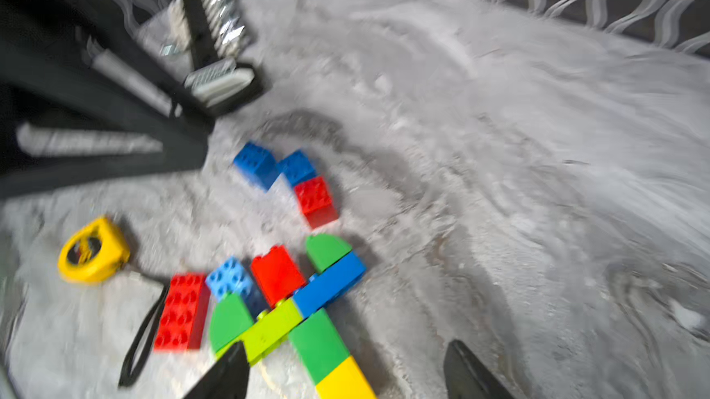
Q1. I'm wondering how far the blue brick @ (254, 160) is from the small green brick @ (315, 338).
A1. 18cm

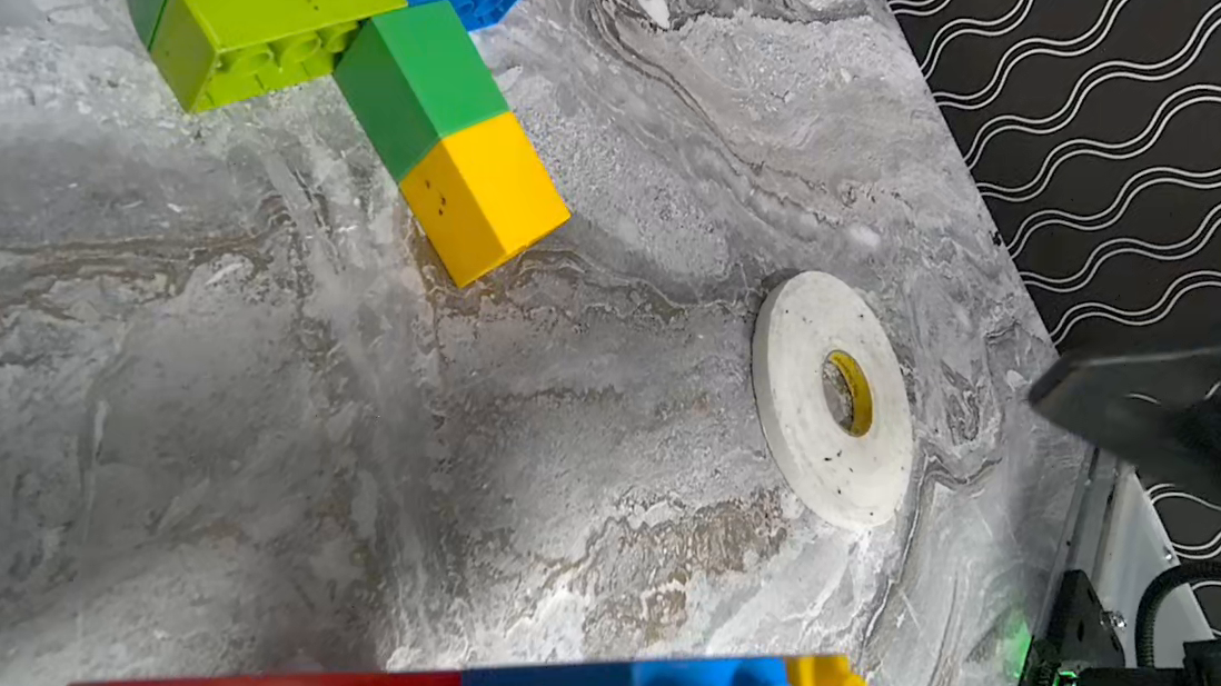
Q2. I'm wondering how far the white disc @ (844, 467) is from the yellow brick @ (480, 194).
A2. 21cm

